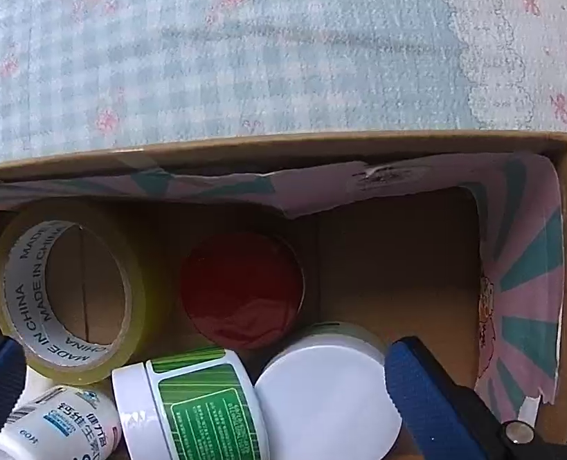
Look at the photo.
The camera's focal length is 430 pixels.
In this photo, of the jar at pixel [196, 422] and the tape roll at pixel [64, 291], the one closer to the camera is the jar.
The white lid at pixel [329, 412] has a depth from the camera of 16.9 cm.
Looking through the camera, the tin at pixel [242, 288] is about 17.8 cm away.
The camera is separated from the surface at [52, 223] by 18.9 cm.
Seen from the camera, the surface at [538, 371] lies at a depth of 12.4 cm.
